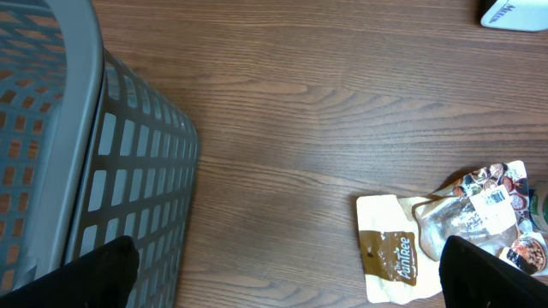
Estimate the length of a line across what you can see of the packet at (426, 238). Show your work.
Physical size ≈ 19.9 cm
Endpoints: (362, 252), (529, 217)
Size in pixels = √((529 - 362)² + (252 - 217)²) = 171 px
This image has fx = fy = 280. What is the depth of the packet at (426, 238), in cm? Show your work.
Depth = focal length · physical size / size in pixels = 280 · 19.9 / 171 = 32.6 cm
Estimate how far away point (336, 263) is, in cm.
38.6
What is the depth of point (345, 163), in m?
0.391
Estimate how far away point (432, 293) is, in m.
0.084
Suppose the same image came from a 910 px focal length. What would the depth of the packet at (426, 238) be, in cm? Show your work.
Depth = focal length · physical size / size in pixels = 910 · 19.9 / 171 = 105.9 cm
